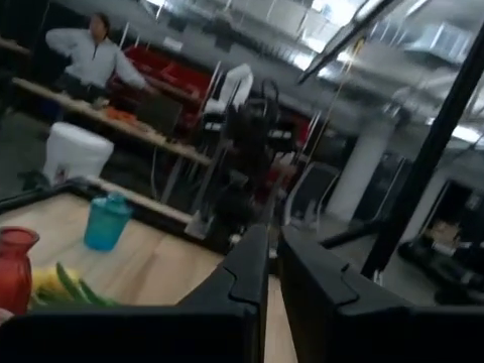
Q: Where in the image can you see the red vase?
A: (3, 266)
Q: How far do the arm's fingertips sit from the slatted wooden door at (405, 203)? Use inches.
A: Not visible.
